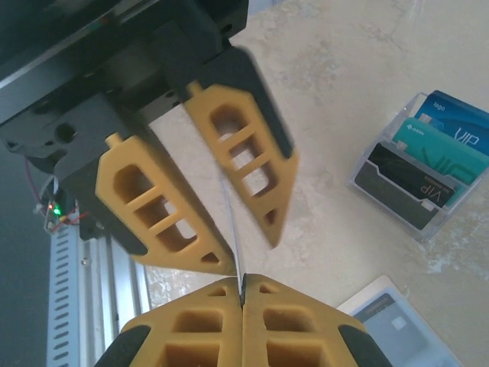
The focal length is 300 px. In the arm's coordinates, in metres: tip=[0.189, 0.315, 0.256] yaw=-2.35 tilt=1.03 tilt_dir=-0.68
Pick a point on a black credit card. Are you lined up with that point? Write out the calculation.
Black credit card: at (423, 185)
Where the gripper would land if it went straight down: (289, 343)
Gap right in the picture ≈ 0.149 m
Gap up in the picture ≈ 0.136 m
Picture right, in the arm's axes = (cos(yaw), sin(yaw)) = (cos(-2.35), sin(-2.35)) = (-0.703, -0.711)
Picture up, in the arm's axes = (-sin(yaw), cos(yaw)) = (0.711, -0.703)
Move = gap right · picture right + gap up · picture up = 0.149 · (-0.703, -0.711) + 0.136 · (0.711, -0.703) = (-0.008, -0.202) m
Goal = tip + move = (0.189, 0.315) + (-0.008, -0.202) = (0.181, 0.113) m
Length of the move = √((-0.008)² + (-0.202)²) = 0.202 m
Lined up (within 0.02 m)? 0.202 ≥ 0.02, so no
